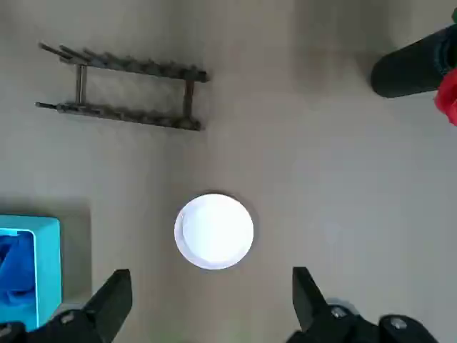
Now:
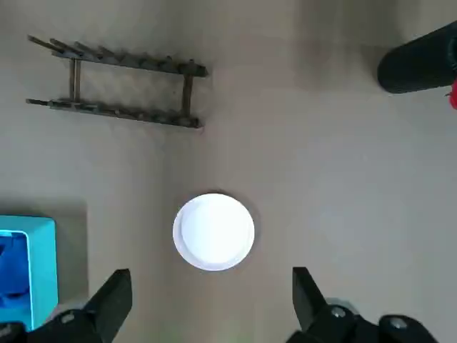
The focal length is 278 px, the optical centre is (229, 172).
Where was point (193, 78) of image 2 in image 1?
[195, 83]
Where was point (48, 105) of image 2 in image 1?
[57, 108]
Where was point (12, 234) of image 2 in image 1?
[18, 232]
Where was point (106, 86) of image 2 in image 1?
[110, 90]
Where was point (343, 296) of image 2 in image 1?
[343, 297]
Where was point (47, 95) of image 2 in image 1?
[55, 99]
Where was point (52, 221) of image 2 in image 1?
[57, 221]
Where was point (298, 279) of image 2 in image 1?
on the gripper
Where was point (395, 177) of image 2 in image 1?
[389, 178]
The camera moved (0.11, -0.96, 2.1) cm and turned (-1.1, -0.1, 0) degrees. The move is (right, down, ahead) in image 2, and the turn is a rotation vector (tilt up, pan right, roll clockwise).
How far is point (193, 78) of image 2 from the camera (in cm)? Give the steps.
Same point in image 1: (195, 83)
Lens distortion: small
Corrected for the turn = (195, 83) rotated by (1.1, 0.1, 0) degrees = (195, 77)
Parallax in x = 195 - 193 = 2 px, too small to triangulate
Estimated depth ≈ 58.0 cm
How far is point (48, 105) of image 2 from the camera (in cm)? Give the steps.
Same point in image 1: (57, 108)
Lens distortion: small
Corrected for the turn = (57, 108) rotated by (1.1, 0.1, 0) degrees = (57, 102)
Parallax in x = 57 - 48 = 9 px, too small to triangulate
Estimated depth ≈ 57.2 cm
